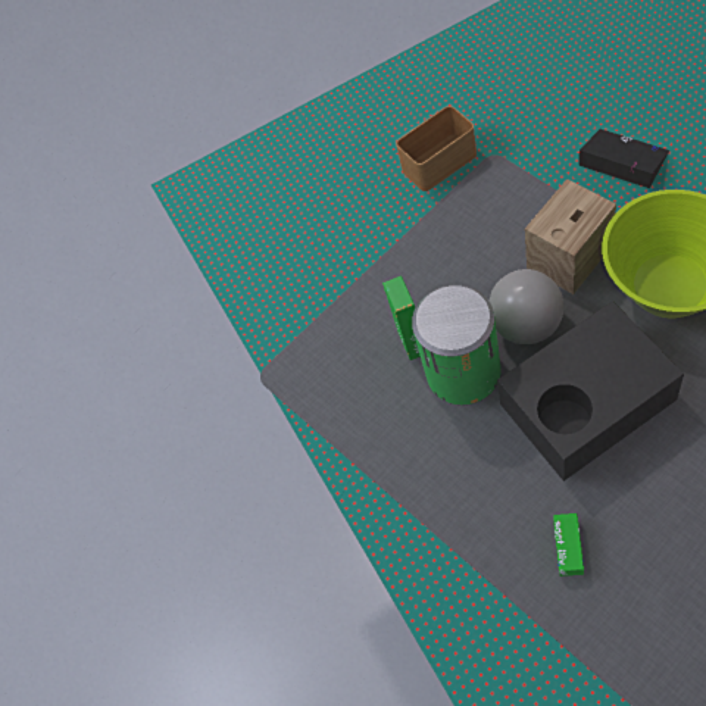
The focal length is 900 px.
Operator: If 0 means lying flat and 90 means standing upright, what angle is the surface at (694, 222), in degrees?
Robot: 64
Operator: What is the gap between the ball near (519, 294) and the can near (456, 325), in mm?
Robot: 8
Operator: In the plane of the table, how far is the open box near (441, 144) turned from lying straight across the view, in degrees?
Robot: 36
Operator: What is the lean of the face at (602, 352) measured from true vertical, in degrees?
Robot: 90
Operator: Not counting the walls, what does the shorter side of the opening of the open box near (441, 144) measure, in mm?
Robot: 44
